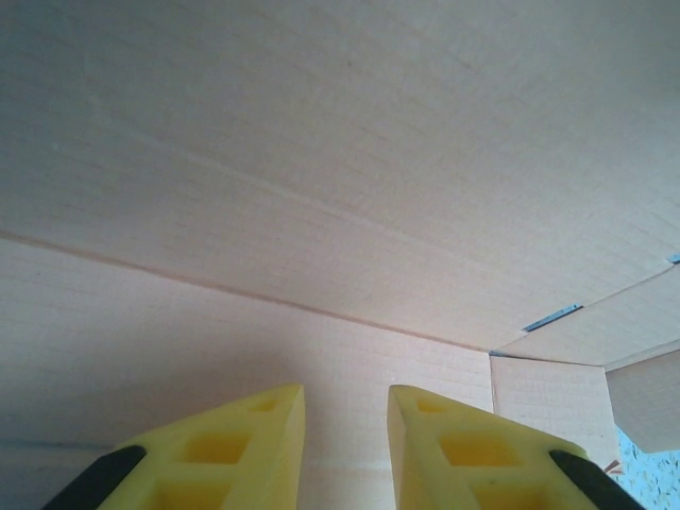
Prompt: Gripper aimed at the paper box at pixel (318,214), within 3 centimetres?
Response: No

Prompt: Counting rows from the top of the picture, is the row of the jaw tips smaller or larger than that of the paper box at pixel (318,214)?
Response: Larger

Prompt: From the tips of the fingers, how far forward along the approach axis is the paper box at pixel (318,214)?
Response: About 1.0 centimetres

